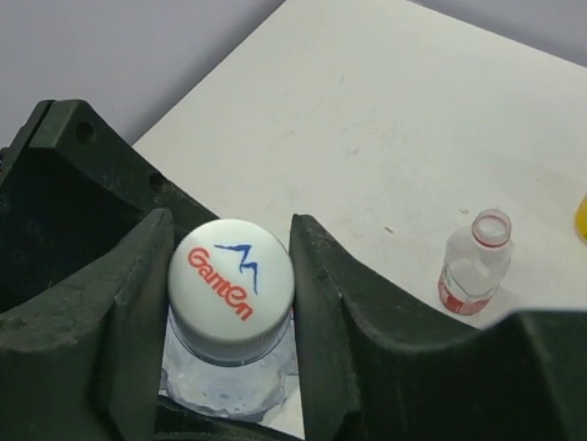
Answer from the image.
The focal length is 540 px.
1. Please estimate how far the small bottle near (477, 254) lies ahead of the gripper tips along its pointing axis.
Something like 16.0 cm.
2. Is the gripper to the left of the small bottle near (477, 254) in the image? Write 1 for yes and 0 for no.
1
3. How far is the white cap near (231, 266) from the end of the gripper fingers?
2.1 cm.
